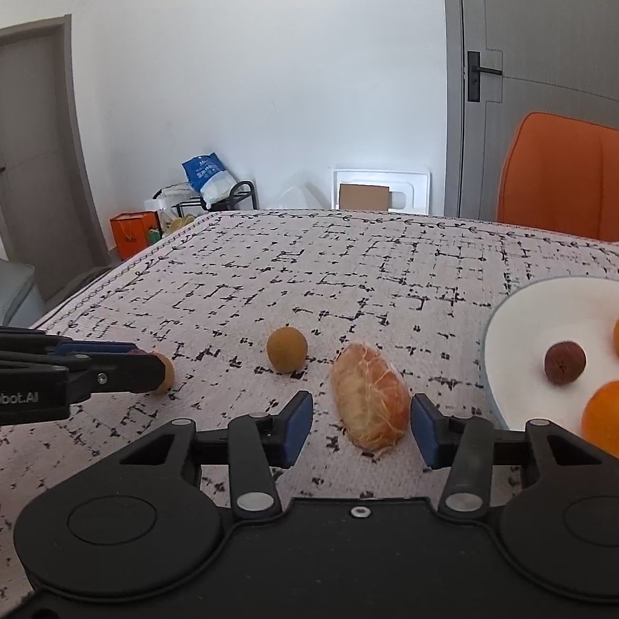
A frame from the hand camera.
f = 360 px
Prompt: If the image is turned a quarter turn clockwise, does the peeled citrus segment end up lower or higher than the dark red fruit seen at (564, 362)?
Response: higher

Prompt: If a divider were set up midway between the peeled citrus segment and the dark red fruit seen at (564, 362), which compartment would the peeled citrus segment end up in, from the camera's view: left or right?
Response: left

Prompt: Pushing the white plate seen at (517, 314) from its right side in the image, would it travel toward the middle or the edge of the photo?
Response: the middle

